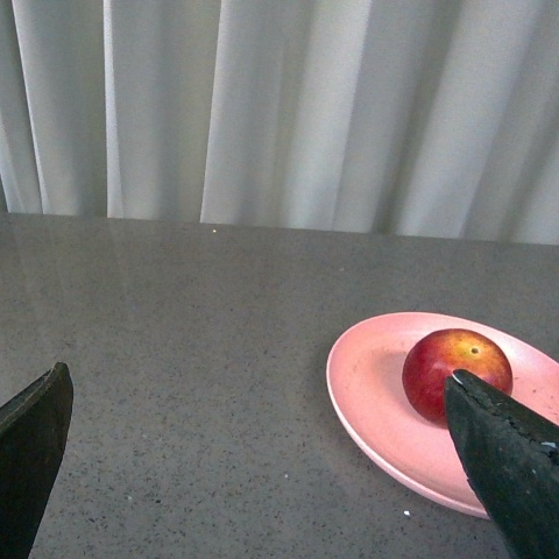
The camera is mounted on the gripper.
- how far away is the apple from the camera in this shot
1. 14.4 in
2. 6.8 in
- 1
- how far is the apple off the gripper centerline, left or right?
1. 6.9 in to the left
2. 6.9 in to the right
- 2
